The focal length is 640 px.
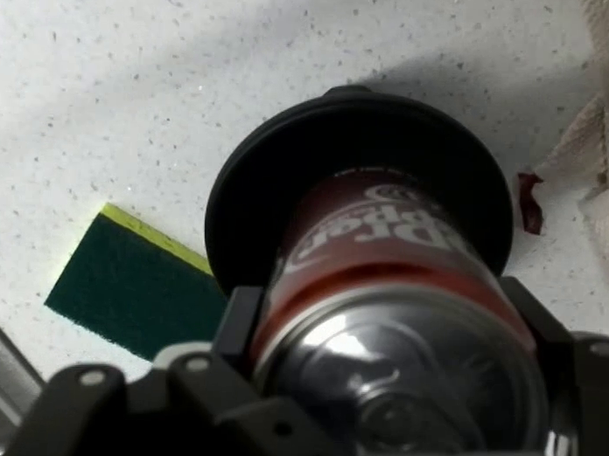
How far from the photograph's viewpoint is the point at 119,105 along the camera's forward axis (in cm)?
29.5

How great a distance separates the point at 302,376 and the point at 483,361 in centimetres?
3.5

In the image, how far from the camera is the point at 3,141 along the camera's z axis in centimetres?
30.6

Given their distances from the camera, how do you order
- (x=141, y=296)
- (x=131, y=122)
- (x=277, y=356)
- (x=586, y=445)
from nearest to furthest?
(x=586, y=445), (x=277, y=356), (x=131, y=122), (x=141, y=296)

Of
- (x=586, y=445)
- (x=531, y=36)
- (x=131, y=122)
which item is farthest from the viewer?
(x=131, y=122)

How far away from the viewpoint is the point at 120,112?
297mm

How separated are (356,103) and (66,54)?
147 millimetres

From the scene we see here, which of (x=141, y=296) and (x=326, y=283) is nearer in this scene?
(x=326, y=283)

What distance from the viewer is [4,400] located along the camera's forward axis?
37.5 cm

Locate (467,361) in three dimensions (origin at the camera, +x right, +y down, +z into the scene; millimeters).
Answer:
(31, 26, 124)

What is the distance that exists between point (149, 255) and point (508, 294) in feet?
0.675

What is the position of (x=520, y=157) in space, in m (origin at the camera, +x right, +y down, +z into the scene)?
(0.097, -0.032, 0.302)

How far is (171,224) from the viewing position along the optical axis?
326 mm

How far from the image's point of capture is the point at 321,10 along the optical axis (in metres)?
0.272

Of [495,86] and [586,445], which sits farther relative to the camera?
[495,86]

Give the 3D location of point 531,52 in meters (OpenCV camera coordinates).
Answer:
(0.094, -0.073, 0.278)

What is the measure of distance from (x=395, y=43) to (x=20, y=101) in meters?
0.173

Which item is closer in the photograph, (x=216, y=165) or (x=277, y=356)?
(x=277, y=356)

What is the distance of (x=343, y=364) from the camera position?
0.402 feet

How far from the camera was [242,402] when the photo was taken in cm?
10.8

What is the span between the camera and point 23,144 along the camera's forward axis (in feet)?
1.006

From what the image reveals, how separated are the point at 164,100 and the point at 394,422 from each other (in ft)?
0.703

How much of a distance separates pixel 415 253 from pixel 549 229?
20.8 centimetres
